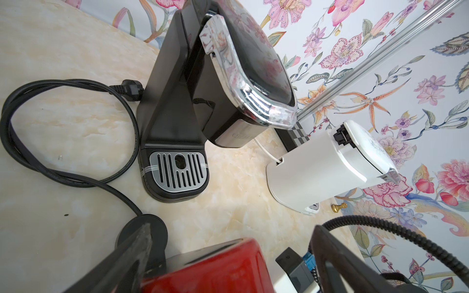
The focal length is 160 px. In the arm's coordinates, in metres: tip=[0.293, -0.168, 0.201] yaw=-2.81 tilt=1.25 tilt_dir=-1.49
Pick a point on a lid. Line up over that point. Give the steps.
Lid: pixel (372, 151)
Going straight down, the gripper lands at: (145, 266)
Gap right in the image ≈ 0.295 m
Gap up in the image ≈ 0.164 m
Image right, in the arm's axes = (cos(yaw), sin(yaw)) = (cos(-2.81), sin(-2.81)) = (-0.946, -0.326)
Image up, in the arm's axes = (-sin(yaw), cos(yaw)) = (0.326, -0.946)
Move = gap right × image right + gap up × image up = 0.295 × (-0.946, -0.326) + 0.164 × (0.326, -0.946) = (-0.226, -0.251) m
Goal = tip + move = (0.293, -0.168) + (-0.226, -0.251) = (0.067, -0.419) m
Distance to move = √((-0.226)² + (-0.251)²) = 0.338 m
Lined up to begin with (within 0.02 m)? 0.338 ≥ 0.02, so no
